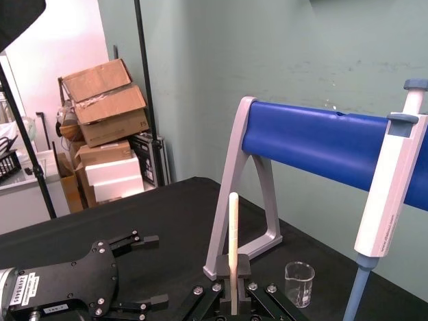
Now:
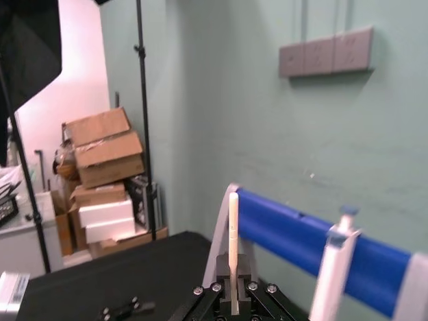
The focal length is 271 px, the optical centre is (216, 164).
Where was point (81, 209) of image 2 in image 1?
[87, 168]
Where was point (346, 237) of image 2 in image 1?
[417, 120]
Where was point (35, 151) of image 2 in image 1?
[36, 113]
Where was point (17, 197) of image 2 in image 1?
[17, 154]
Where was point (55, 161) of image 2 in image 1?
[58, 122]
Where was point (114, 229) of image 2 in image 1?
[122, 187]
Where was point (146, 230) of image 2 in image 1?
[155, 187]
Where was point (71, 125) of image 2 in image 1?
[68, 80]
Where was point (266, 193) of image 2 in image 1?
hidden
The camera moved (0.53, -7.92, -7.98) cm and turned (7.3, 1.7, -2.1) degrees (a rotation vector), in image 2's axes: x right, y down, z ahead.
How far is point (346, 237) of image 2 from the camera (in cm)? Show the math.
Same point in image 1: (417, 120)
Lens distortion: small
With the camera's turn undone = (417, 120) rotated by (-7.3, -1.7, 2.1) degrees = (404, 162)
Shift in y = 162 − 237 = -75 px
Pixels from centre = 162 − 164 = -2 px
Depth = (focal length × move down − pixels from centre × move ahead) ÷ shift = (271 × (-7.92) − (-2) × (-7.98)) ÷ (-75) = (-2146.32 − 15.96) ÷ (-75) = -2162.28 ÷ (-75) = 28.8 cm
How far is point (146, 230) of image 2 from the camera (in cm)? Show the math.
Same point in image 1: (155, 187)
Lens distortion: small
With the camera's turn undone = (155, 187) rotated by (-7.3, -1.7, 2.1) degrees = (144, 220)
Shift in y = 220 − 230 = -10 px
Pixels from centre = 220 − 164 = 56 px
Depth = (focal length × move down − pixels from centre × move ahead) ÷ shift = (271 × (-7.92) − 56 × (-7.98)) ÷ (-10) = (-2146.32 − (-446.88)) ÷ (-10) = -1699.44 ÷ (-10) = 169.9 cm
